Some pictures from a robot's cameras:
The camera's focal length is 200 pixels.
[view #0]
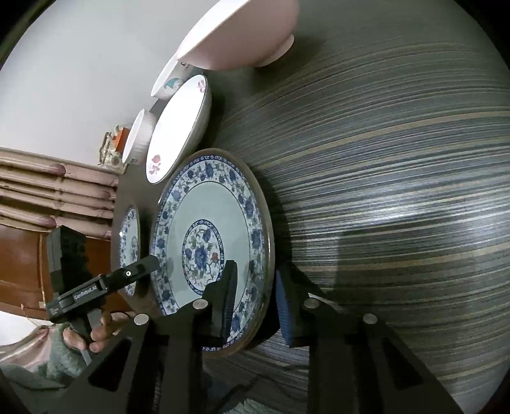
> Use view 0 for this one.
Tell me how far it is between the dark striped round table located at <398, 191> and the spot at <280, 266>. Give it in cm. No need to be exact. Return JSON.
{"value_cm": 8}
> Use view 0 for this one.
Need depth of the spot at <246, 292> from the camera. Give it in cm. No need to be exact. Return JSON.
{"value_cm": 13}
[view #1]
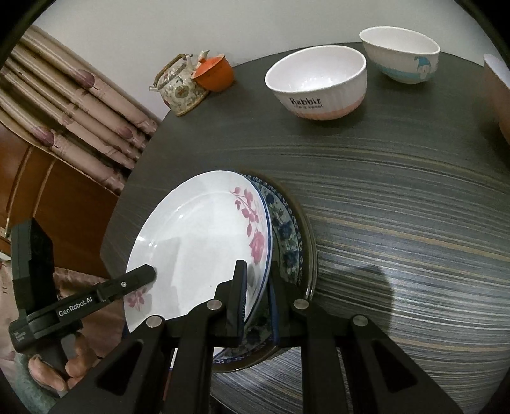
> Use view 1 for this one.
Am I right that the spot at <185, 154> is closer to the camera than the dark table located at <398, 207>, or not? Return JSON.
{"value": false}
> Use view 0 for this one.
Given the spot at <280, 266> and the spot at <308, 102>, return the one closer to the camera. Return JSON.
{"value": "spot at <280, 266>"}
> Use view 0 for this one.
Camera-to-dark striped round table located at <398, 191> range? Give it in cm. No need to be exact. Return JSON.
{"value_cm": 9}
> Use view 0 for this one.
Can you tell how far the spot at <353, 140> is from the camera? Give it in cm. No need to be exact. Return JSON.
{"value_cm": 11}
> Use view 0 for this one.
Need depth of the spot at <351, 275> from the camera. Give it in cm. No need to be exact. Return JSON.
{"value_cm": 10}
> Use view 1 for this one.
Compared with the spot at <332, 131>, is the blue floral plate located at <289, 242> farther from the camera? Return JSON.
{"value": false}
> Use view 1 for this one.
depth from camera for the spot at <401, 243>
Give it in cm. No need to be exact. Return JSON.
{"value_cm": 12}
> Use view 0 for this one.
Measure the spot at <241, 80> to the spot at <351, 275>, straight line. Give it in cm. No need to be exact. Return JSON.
{"value_cm": 23}
